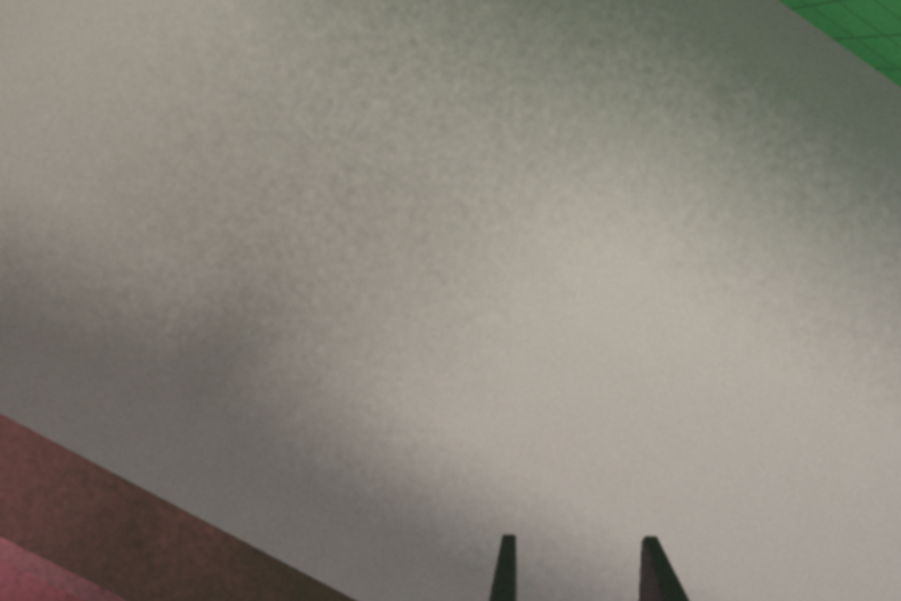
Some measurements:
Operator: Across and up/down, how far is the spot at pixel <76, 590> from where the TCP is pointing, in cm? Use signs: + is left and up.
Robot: (8.5, -1.7)
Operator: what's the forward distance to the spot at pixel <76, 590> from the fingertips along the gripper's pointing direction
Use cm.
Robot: 1.8
